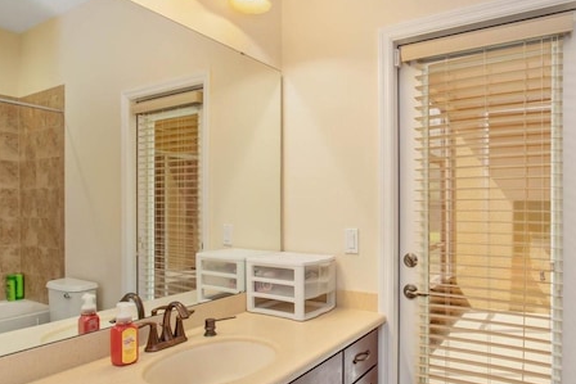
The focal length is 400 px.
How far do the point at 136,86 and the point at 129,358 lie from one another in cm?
92

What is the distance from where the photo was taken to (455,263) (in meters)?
1.60

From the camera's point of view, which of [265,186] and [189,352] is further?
[265,186]

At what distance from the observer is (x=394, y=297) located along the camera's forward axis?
1716 millimetres

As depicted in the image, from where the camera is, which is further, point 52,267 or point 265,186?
point 265,186

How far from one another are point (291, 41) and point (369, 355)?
1.53 m

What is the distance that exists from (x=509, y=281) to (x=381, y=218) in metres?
0.57

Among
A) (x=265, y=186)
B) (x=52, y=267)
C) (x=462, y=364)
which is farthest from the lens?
(x=265, y=186)

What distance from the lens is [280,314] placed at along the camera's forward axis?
1.72 metres

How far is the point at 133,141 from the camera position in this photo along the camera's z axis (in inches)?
59.0

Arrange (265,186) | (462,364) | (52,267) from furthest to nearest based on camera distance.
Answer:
(265,186) → (462,364) → (52,267)

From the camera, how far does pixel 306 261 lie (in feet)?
5.64

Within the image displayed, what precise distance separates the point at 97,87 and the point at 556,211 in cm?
166

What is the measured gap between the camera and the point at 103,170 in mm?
1404

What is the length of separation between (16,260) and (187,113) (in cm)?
80

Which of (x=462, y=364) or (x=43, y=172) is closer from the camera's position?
(x=43, y=172)

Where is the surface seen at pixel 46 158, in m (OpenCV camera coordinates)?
(-0.69, -0.09, 1.28)

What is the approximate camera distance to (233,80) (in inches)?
74.5

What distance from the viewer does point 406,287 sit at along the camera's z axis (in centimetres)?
172

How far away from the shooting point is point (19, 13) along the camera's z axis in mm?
1265

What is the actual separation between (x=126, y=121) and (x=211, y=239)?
58 centimetres

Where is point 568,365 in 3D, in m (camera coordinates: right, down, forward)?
(1.04, 0.64, 1.35)

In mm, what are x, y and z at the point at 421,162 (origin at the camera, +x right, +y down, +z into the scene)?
(582, -128, 1710)
